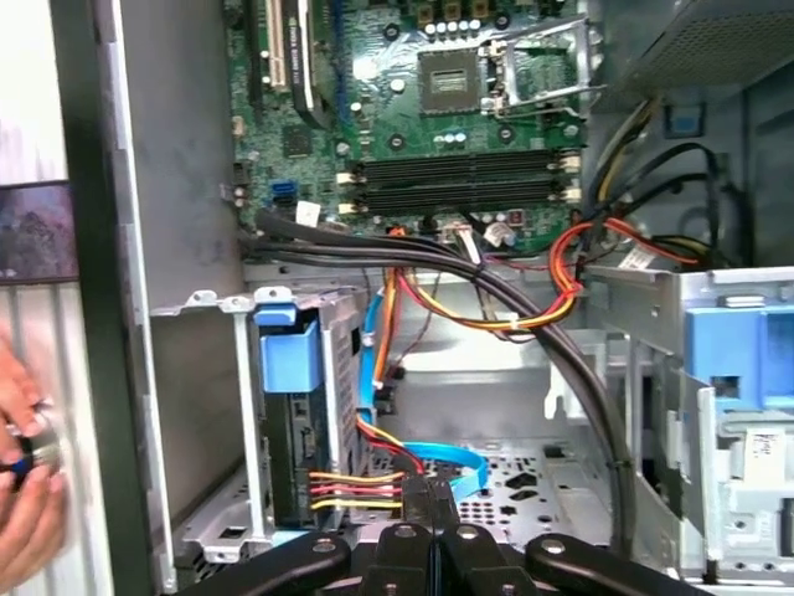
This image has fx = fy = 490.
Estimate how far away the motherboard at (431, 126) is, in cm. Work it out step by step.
Actual size ≈ 24.7 cm
Endpoints: (232, 126), (584, 126)
Apparent size = 584 − 232 = 352 px
Depth = focal length × actual size / apparent size = 490 × 24.7 / 352 = 34.4 cm
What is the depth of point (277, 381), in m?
0.22
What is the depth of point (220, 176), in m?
0.34
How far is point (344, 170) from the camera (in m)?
0.34
